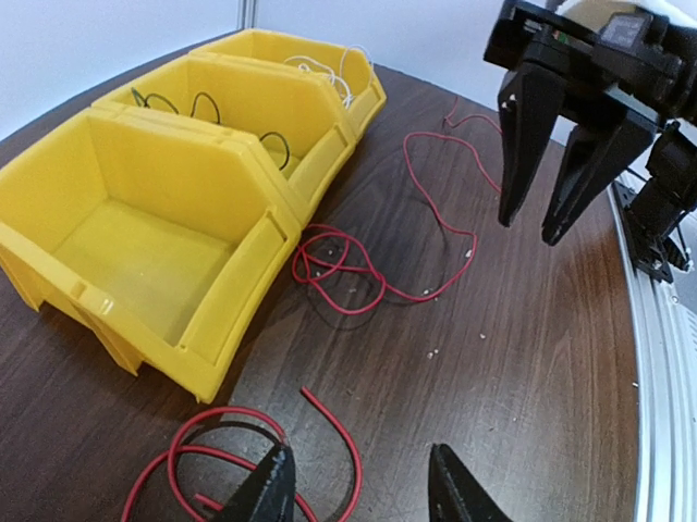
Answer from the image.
[request] i need the depth for the spot at [358, 487]
(1) 25 cm
(2) 39 cm
(3) 16 cm
[reply] (3)
[request] Give the depth of the spot at [125, 172] relative to the camera.
(1) 11 cm
(2) 22 cm
(3) 6 cm
(4) 42 cm
[reply] (2)
[request] which one closer to camera, the spot at [577, 98] or the spot at [614, 237]?
(1) the spot at [614, 237]
(2) the spot at [577, 98]
[reply] (2)
[request] What's the camera depth reading for the spot at [308, 432]?
(1) 18 cm
(2) 25 cm
(3) 35 cm
[reply] (1)
[request] How far from the spot at [577, 98] is the spot at [88, 300]?
(1) 49 cm
(2) 23 cm
(3) 10 cm
(4) 105 cm
[reply] (2)
[request] How far does the camera sit from the spot at [88, 300]?
(1) 21 cm
(2) 11 cm
[reply] (2)
